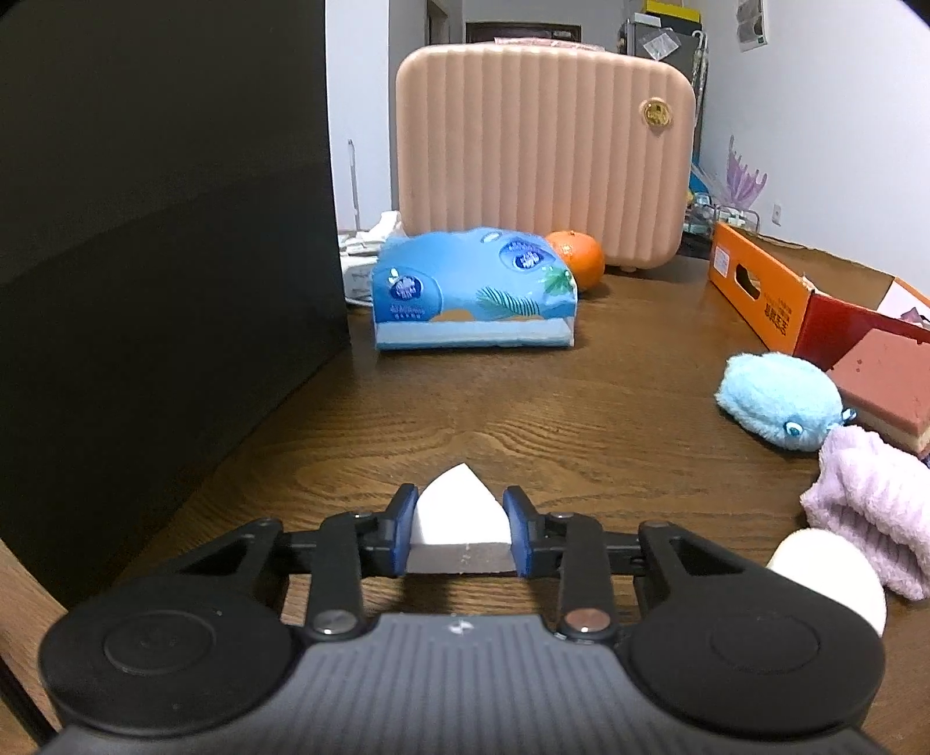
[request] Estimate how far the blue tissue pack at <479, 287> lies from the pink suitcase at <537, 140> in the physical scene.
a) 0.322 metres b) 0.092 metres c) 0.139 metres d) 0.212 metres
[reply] d
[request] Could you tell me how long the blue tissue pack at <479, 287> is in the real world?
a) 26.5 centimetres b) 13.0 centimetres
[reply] b
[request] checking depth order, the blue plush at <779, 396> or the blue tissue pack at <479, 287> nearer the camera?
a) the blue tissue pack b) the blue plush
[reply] b
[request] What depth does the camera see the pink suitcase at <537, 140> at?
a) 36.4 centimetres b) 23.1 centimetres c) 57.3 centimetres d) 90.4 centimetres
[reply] a
